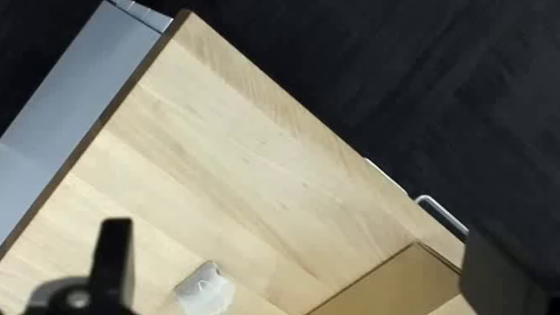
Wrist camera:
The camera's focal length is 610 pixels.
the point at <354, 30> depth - 1458 millimetres
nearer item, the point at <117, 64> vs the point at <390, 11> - the point at <117, 64>
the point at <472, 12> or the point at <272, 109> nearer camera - the point at <272, 109>
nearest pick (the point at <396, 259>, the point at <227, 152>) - the point at <227, 152>
